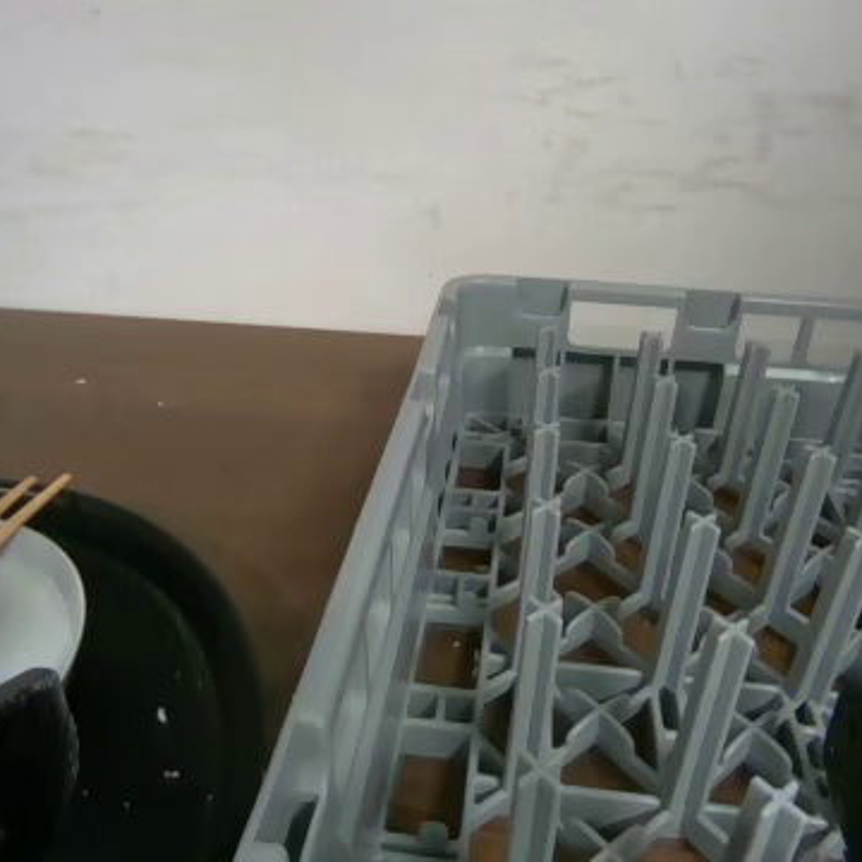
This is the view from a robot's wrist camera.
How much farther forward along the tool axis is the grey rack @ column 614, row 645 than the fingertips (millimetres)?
179

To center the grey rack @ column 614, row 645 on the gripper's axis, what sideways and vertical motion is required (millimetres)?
70 right and 139 down

